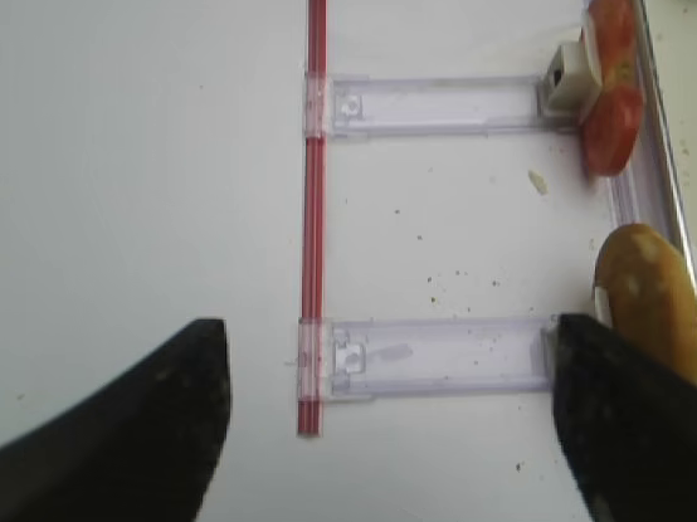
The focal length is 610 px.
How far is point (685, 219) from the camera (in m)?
0.315
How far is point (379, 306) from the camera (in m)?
0.316
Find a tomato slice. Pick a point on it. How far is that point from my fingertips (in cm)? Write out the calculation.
Where the fingertips would meet: pixel (394, 360), depth ≈ 12.1 cm
Tomato slice: pixel (609, 130), depth ≈ 29.7 cm
Forward = object depth − fingertip depth = 29.7 − 12.1 = 17.6 cm
Right of the fingertips ≈ 10.5 cm
Down from the fingertips ≈ -7.0 cm
Straight-line distance = √(forward² + right² + down²) = √(17.6² + 10.5² + (-7.0)²) = 21.7 cm
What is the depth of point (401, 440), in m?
0.295
